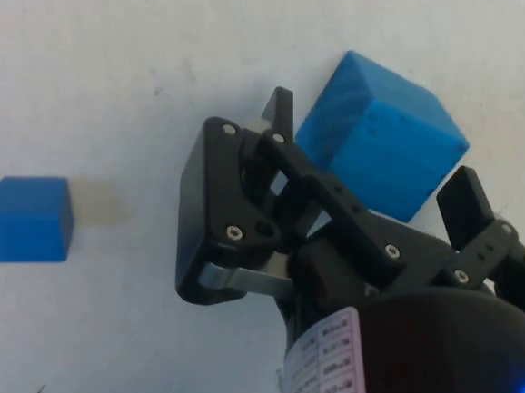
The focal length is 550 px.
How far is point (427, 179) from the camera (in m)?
0.228
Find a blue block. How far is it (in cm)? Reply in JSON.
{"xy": [376, 130], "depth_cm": 21.1}
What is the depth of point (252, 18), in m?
0.230
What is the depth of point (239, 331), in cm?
34.7
